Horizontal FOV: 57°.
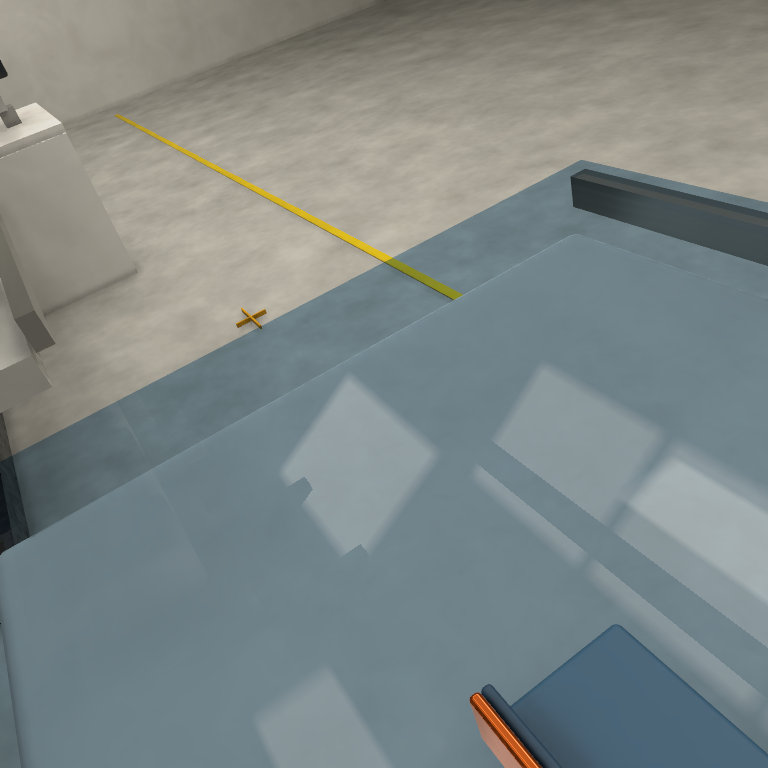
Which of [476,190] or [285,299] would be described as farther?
[476,190]

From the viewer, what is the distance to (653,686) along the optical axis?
409 millimetres

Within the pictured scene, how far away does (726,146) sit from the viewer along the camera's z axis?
9.711 ft

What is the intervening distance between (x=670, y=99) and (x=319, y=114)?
2415 millimetres

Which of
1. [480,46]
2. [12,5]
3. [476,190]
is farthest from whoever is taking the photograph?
[12,5]

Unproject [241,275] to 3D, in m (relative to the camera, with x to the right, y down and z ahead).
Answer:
(-0.636, -0.484, 3.151)

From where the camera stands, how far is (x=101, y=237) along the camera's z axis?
3.33m

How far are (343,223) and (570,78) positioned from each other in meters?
1.89

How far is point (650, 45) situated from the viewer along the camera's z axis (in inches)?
170.03

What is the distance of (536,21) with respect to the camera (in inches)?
218.09

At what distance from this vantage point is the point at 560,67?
4423mm

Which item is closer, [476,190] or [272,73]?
[476,190]

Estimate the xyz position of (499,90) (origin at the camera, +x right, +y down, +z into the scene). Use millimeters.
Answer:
(713, -1812, 4361)

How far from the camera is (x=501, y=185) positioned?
3.22m

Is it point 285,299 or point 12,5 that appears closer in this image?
point 285,299

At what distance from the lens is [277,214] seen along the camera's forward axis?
11.923 feet

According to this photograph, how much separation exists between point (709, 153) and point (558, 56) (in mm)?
2064

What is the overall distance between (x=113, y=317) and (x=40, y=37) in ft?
16.38

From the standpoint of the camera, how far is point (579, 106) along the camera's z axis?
12.410 feet

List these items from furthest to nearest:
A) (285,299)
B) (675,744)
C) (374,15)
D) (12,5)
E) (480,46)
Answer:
(374,15) > (12,5) > (480,46) > (285,299) > (675,744)

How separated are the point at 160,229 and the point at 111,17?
13.901ft

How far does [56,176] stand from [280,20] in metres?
5.45

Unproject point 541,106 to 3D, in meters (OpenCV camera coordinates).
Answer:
(0.877, -1.546, 3.934)
